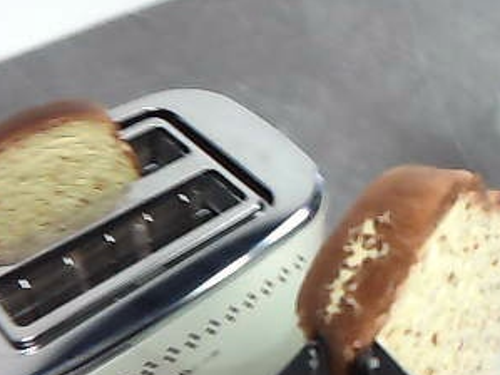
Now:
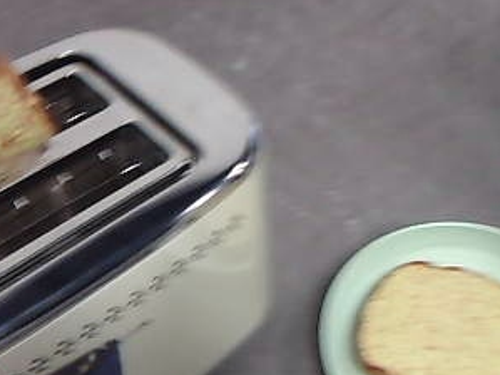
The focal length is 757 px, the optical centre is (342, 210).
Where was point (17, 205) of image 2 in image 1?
[108, 239]
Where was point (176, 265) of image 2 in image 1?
[248, 297]
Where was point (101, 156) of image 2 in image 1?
[183, 198]
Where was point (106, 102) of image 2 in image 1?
[184, 152]
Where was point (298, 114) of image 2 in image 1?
[338, 177]
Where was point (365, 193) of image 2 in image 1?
hidden
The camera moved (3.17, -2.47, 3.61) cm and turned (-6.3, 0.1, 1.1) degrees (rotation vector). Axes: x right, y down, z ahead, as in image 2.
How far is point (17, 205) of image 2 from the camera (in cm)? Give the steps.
Same point in image 1: (108, 239)
Lens distortion: small
With the camera's turn undone = (108, 239) rotated by (6.3, -0.1, -1.1) degrees = (106, 160)
Parallax in x = 106 - 17 = 89 px
Pixels from centre = 106 - 342 = -236 px
Depth = (focal length * move right - pixels from centre * move ahead) / parallax = (757 * 3.17 - (-236) * 3.61) / 89 = (2399.69 - (-851.96)) / 89 = 3251.65 / 89 = 36.5 cm
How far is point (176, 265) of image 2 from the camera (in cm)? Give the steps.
Same point in image 1: (248, 297)
Lens distortion: small
With the camera's turn undone = (248, 297) rotated by (6.3, -0.1, -1.1) degrees = (248, 215)
Parallax in x = 248 - 176 = 72 px
Pixels from centre = 248 - 342 = -94 px
Depth = (focal length * move right - pixels from centre * move ahead) / parallax = (757 * 3.17 - (-94) * 3.61) / 72 = (2399.69 - (-339.34)) / 72 = 2739.03 / 72 = 38.0 cm
